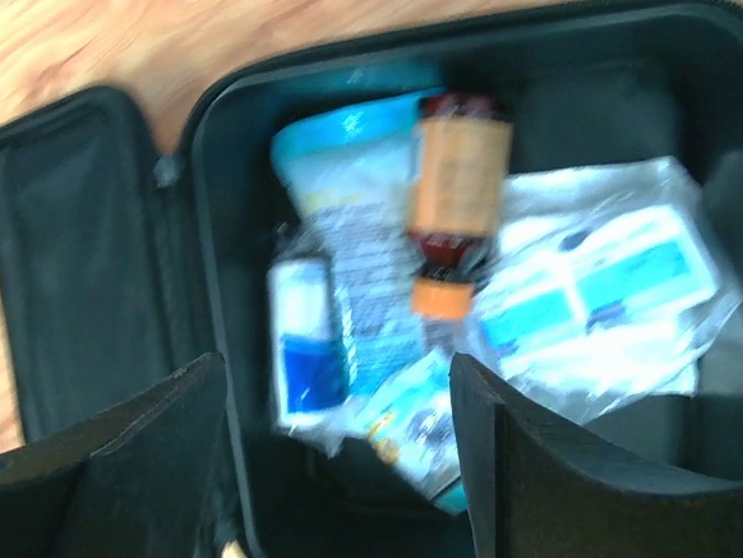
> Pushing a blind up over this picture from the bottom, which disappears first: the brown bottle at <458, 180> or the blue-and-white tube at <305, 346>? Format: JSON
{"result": "the blue-and-white tube"}
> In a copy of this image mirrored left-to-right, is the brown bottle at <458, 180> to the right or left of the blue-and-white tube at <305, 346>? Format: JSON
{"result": "left"}
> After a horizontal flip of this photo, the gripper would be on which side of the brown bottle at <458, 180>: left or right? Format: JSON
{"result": "right"}
